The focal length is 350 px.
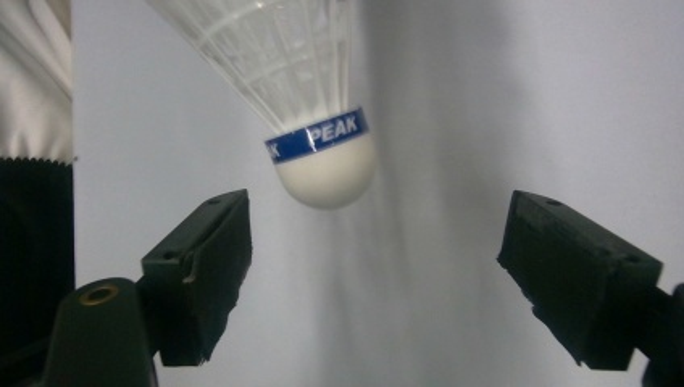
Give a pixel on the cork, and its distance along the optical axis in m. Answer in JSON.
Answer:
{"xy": [328, 171], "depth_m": 0.081}

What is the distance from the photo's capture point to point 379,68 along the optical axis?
7.93 inches

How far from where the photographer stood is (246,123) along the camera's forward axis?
191 millimetres

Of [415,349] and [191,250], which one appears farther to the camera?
[415,349]

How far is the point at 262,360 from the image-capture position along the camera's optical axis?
0.574ft

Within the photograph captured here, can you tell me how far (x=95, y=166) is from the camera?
182mm

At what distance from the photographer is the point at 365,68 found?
0.20 metres

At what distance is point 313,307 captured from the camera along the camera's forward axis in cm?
18.0

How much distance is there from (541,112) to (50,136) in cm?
29.4

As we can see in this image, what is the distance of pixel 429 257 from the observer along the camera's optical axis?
0.619ft

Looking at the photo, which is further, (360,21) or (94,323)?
(360,21)

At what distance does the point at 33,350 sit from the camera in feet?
0.57

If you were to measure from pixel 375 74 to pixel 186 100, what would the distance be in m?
0.11

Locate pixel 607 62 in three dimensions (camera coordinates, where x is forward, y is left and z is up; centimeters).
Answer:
(21.5, -16.5, 8.1)

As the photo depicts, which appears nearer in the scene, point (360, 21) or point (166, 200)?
point (166, 200)

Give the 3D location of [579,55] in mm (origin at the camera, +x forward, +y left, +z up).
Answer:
(214, -147, 85)

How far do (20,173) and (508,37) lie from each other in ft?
0.94

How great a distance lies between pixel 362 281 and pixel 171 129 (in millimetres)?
130
